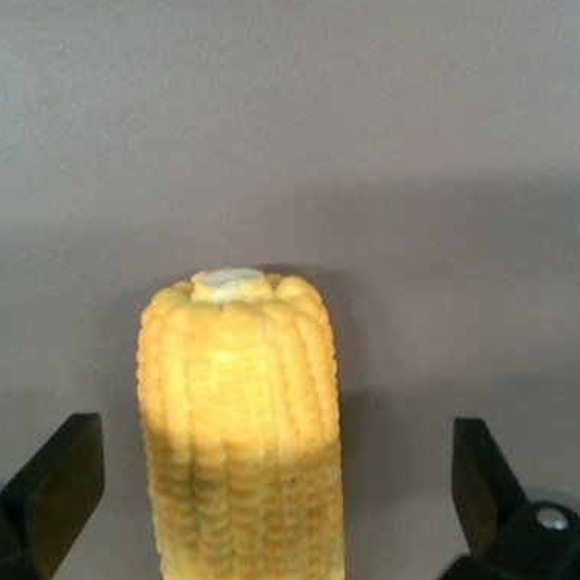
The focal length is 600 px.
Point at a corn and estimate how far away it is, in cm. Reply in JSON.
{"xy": [237, 397], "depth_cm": 13.7}
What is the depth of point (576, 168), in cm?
17.2
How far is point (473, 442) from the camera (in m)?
0.132
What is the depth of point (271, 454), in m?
0.140
